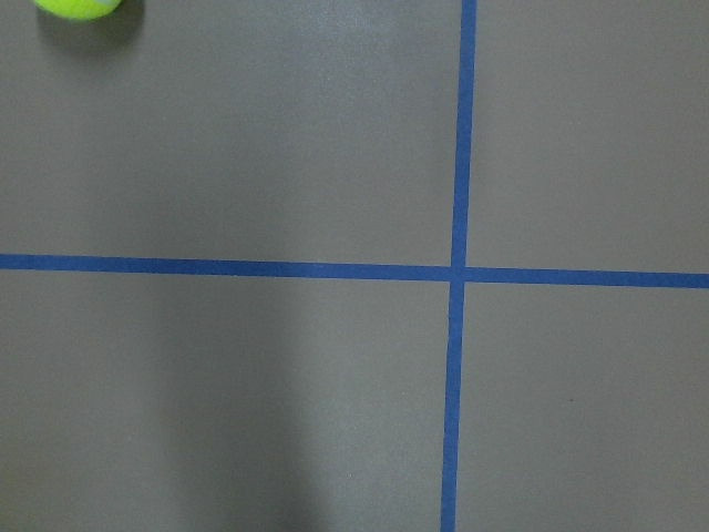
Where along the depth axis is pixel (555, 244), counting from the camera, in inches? ~13.7 inches
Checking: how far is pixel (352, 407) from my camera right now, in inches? ~13.7 inches
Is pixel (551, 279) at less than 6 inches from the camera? no
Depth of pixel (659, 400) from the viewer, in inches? ~14.0 inches
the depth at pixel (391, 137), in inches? ~13.5 inches
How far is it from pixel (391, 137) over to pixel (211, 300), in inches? ~6.4 inches
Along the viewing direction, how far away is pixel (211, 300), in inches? ~13.5 inches
